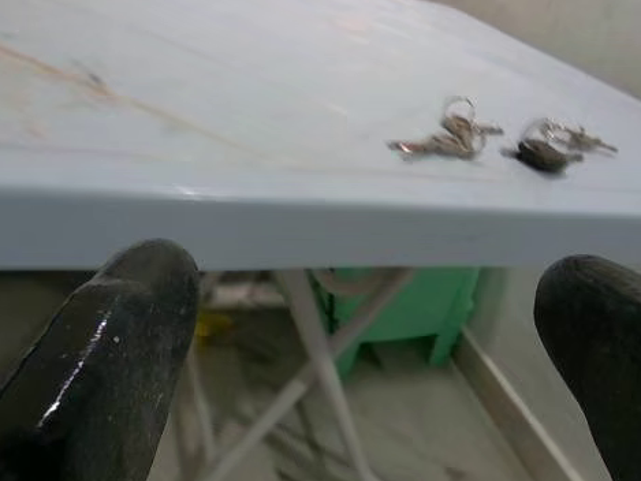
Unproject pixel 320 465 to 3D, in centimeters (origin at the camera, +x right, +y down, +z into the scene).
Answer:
(0.1, 39.3, 98.7)

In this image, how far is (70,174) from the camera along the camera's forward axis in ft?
0.771

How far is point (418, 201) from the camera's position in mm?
298

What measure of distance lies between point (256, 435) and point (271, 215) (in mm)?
558

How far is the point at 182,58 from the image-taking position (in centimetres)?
40.8

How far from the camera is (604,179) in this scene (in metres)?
0.397

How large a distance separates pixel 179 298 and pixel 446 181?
26.4 centimetres

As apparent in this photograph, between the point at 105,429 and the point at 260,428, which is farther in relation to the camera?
the point at 260,428

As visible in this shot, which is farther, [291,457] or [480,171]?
[291,457]

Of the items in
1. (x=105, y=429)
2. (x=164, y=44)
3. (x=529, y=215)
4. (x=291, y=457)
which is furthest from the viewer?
(x=291, y=457)

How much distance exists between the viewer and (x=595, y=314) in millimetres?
84

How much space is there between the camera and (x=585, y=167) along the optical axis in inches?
16.17

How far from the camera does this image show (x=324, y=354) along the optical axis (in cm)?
64.7

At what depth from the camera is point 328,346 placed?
2.124 feet

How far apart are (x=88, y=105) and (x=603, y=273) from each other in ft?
0.920

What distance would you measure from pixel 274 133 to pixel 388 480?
2.743 feet

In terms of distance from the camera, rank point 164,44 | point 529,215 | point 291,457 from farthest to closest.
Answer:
point 291,457
point 164,44
point 529,215

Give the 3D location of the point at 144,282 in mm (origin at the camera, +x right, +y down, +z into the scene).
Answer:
(-26, 6, 82)

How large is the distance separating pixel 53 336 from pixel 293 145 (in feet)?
0.879

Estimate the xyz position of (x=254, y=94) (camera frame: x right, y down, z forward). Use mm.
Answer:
(-45, -101, 384)

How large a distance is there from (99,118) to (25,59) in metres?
0.083

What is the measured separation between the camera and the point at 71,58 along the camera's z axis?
349mm

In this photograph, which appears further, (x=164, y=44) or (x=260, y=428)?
(x=260, y=428)
